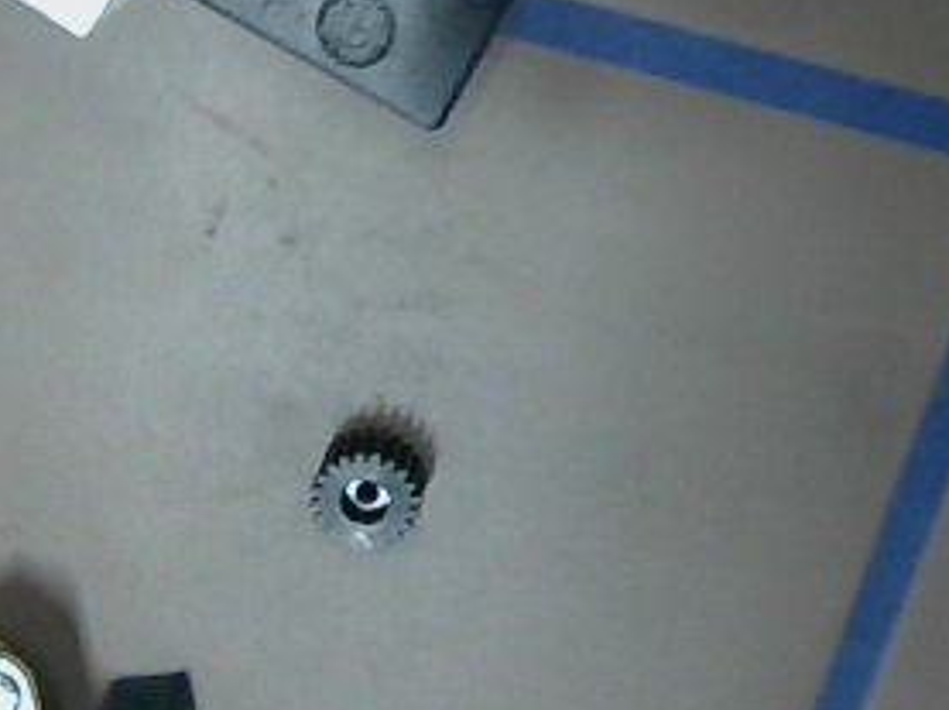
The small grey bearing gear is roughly 21 mm across.
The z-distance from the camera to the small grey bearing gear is 315 mm.
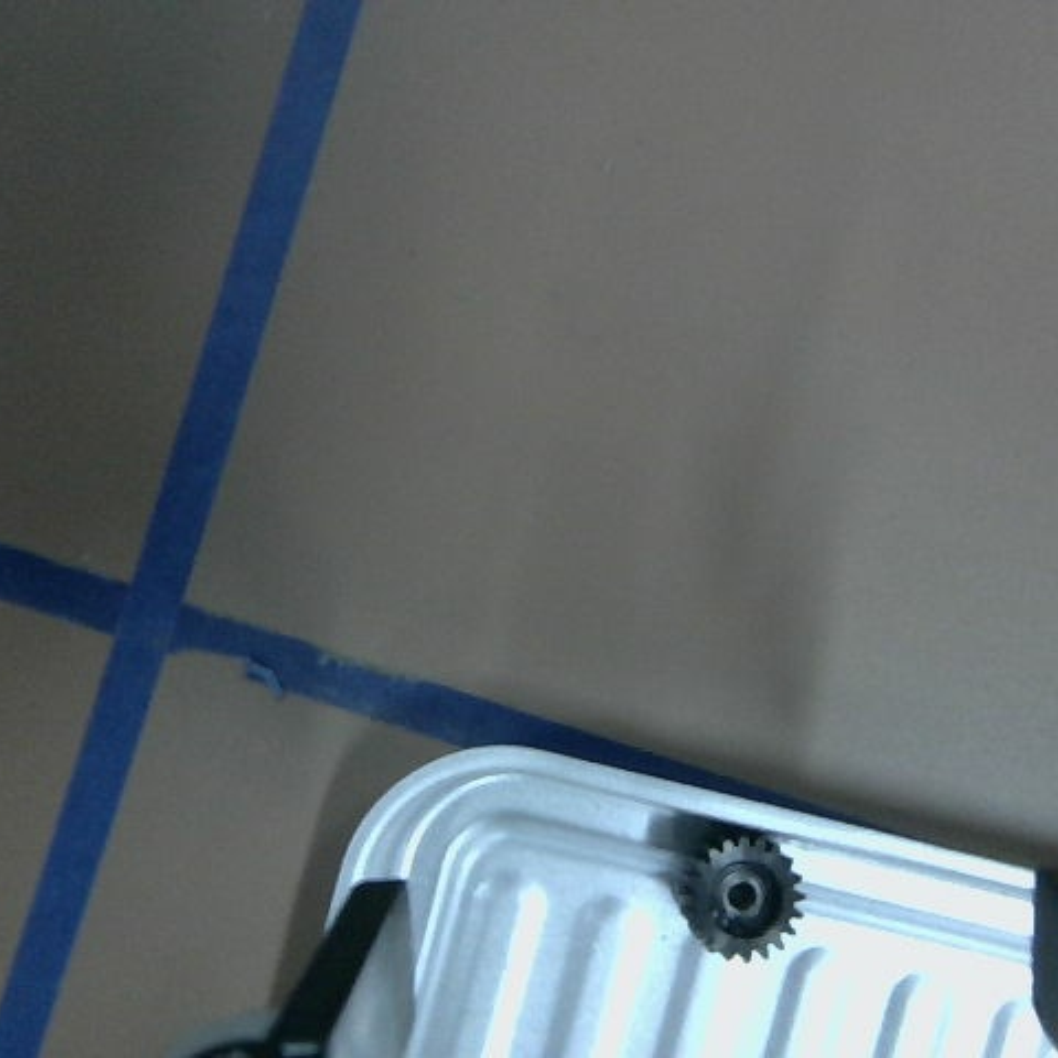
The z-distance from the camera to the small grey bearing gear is 188 mm.
